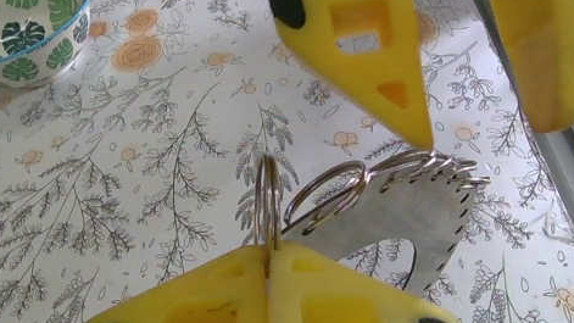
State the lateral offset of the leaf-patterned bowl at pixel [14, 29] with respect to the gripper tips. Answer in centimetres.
left: 20.3 cm

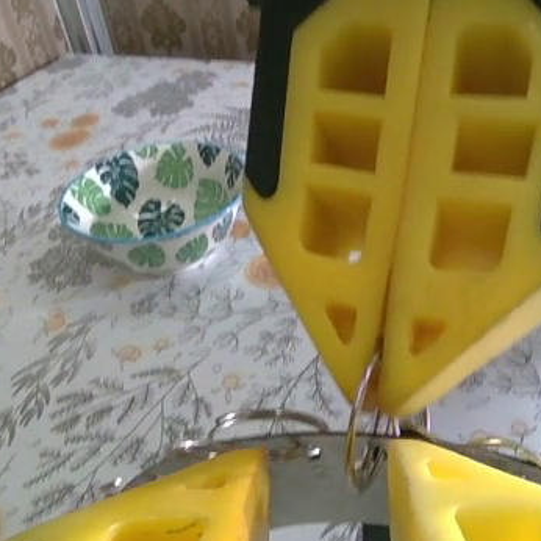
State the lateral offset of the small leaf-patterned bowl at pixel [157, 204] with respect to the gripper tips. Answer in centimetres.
left: 12.0 cm

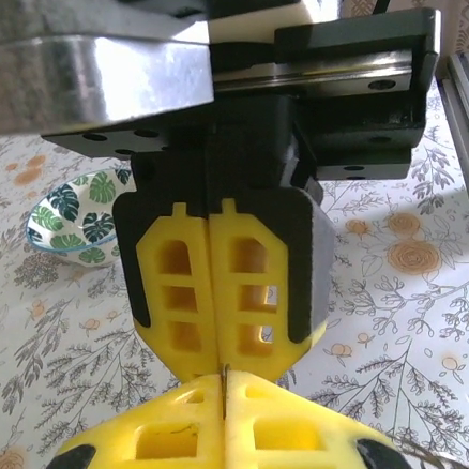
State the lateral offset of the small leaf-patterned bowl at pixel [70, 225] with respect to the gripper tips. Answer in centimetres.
left: 15.4 cm

